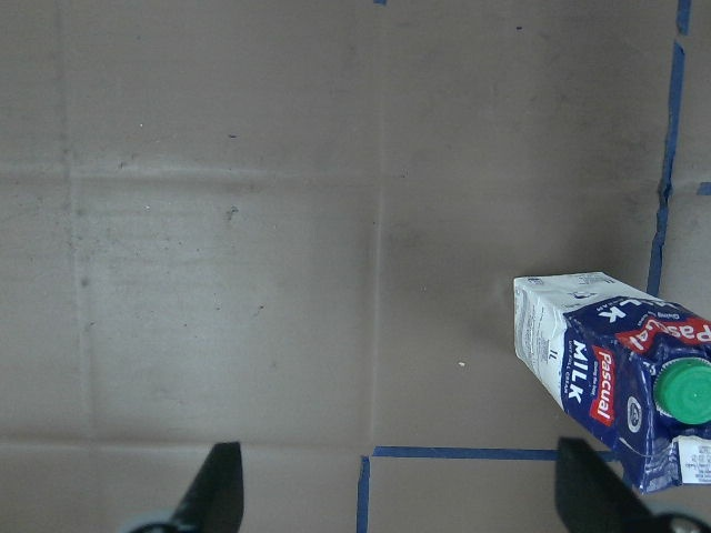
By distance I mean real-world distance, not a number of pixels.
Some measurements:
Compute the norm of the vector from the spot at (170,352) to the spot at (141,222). 11.2 cm
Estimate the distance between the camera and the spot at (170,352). 44.0 cm
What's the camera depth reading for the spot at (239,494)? 14.5 cm
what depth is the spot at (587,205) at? 41.9 cm
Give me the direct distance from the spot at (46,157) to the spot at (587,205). 43.7 cm
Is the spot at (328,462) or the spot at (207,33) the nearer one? The spot at (207,33)
